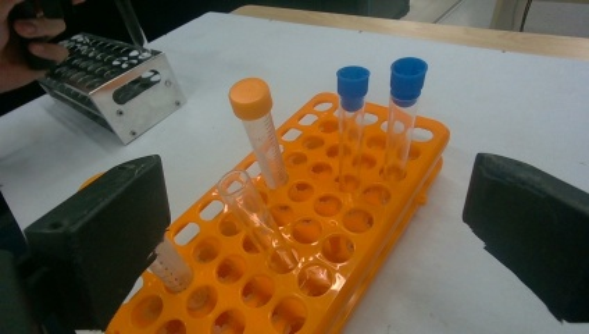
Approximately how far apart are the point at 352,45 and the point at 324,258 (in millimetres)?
372

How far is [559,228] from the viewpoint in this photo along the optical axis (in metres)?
0.06

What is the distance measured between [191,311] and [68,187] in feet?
0.86

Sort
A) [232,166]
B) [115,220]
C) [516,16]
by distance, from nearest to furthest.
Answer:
[115,220]
[232,166]
[516,16]

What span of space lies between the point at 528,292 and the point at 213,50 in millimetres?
531

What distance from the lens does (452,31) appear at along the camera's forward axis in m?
0.47

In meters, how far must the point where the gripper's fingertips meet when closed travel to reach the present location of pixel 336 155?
0.13

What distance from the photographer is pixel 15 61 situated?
33.7cm

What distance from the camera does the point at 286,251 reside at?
0.18m

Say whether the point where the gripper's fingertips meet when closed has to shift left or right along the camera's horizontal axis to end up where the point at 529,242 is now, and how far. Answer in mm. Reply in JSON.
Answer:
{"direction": "right", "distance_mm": 45}

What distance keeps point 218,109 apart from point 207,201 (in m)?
0.21

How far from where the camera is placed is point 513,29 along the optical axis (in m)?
1.32

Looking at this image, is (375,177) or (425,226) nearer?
(375,177)

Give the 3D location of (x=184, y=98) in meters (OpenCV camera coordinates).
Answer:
(-0.150, -0.094, 0.412)

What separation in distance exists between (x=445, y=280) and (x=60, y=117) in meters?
0.54

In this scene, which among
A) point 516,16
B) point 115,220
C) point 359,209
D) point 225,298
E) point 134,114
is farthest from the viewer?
point 516,16

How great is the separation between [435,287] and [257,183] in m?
0.14

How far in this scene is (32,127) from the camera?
0.45 metres

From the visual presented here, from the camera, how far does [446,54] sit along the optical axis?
0.38 m

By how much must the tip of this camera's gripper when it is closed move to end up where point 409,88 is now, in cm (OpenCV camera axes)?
(4.5, -4.3, 2.8)

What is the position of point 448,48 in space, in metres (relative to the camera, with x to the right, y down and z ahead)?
(0.203, -0.157, 0.396)

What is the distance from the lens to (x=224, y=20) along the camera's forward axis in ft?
2.09

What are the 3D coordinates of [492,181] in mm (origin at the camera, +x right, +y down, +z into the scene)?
(49, 4, 75)

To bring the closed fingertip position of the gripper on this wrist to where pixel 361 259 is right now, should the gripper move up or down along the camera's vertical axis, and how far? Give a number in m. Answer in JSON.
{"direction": "down", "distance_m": 0.044}

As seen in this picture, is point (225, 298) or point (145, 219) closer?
point (145, 219)

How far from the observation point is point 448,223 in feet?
0.74

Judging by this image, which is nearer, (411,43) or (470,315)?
(470,315)
